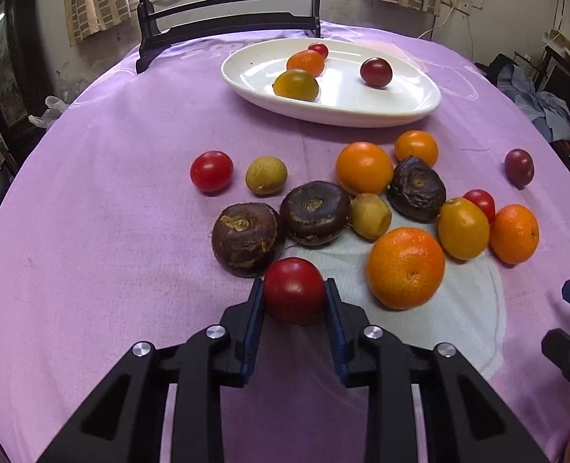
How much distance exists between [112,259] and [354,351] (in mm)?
159

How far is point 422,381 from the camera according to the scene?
6.3cm

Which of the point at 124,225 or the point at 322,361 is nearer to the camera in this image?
the point at 322,361

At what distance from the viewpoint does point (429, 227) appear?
0.15 m

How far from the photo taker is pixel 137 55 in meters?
0.38

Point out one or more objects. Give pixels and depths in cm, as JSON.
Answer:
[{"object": "brown fruit", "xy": [246, 238], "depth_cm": 12.5}]

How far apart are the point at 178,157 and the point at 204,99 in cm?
10.0

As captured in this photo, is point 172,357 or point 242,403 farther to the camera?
point 242,403

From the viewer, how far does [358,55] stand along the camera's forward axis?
0.956 ft

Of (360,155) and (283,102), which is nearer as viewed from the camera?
(360,155)

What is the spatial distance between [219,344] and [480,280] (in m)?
0.17

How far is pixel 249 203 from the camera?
13.8cm

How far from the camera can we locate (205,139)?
0.20 m

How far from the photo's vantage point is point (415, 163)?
0.15 metres

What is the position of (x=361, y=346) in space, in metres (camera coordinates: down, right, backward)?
(0.039, 0.026, -0.074)

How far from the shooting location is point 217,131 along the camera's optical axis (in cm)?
20.6

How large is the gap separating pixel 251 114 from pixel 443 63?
1.486 ft

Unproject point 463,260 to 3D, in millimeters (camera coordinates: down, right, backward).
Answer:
(21, 124, -137)
